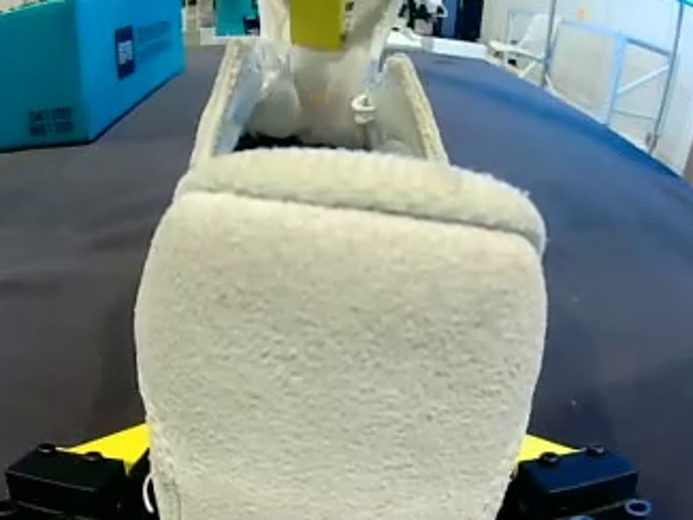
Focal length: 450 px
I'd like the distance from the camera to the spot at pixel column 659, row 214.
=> 328 millimeters
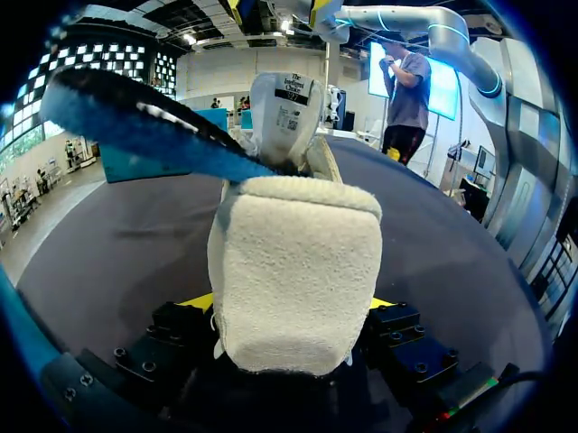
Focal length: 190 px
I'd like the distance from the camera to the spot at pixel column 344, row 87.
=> 4541 millimeters
